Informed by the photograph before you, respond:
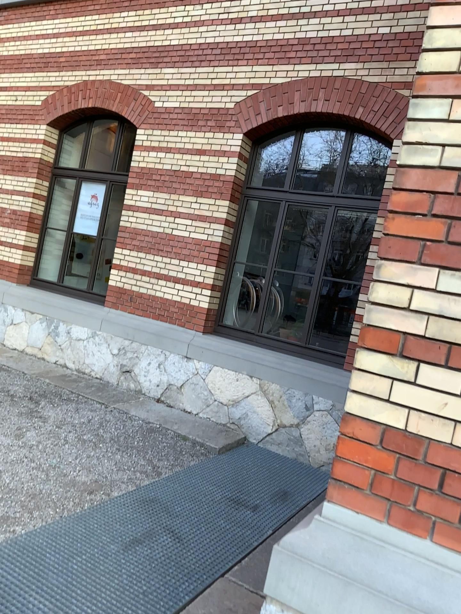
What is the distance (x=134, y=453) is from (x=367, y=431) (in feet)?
10.6

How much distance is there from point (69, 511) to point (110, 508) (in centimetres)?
27

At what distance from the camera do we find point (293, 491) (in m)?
4.24

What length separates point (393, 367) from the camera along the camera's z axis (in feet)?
4.99

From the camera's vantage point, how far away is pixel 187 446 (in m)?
4.80

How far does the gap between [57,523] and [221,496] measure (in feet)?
4.25

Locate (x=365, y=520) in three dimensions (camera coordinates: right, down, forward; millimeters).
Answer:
(405, 660, 1527)

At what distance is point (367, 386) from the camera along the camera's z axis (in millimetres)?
1564

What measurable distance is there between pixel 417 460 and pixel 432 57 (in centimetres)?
121

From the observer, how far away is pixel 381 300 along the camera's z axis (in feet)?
5.08

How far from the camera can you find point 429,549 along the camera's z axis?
4.72ft

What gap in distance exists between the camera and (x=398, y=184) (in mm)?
1541

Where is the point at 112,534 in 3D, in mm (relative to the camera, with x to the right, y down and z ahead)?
(-701, 1408, 3057)

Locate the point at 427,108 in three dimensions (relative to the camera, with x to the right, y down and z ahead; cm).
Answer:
(59, -57, 152)

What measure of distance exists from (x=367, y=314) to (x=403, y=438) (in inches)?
15.0

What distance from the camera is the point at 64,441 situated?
4328 millimetres

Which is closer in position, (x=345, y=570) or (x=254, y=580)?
(x=345, y=570)

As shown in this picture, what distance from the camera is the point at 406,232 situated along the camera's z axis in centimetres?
153

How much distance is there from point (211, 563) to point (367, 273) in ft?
7.11
